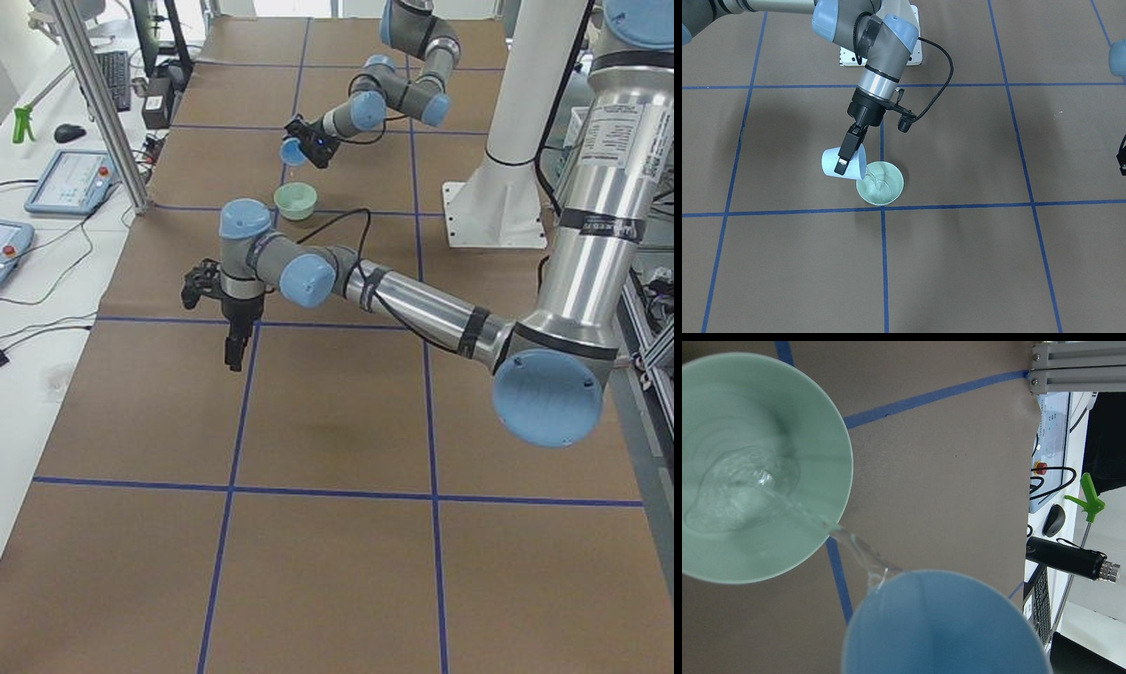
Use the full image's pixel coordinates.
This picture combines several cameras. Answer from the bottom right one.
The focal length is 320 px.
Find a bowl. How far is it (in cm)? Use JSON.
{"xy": [831, 514], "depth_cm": 21.4}
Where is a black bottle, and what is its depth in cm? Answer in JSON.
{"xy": [1070, 557], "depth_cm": 83.0}
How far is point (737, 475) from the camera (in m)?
0.202
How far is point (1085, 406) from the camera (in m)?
0.967
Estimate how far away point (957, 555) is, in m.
0.433
